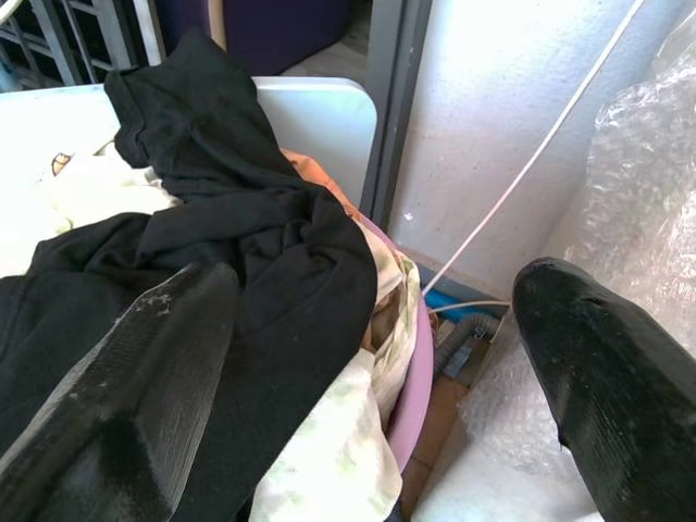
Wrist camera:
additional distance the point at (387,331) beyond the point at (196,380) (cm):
21.3
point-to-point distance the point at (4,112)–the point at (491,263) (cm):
81.4
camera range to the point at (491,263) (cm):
91.7
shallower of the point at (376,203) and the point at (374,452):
point at (374,452)
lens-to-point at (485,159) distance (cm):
80.8
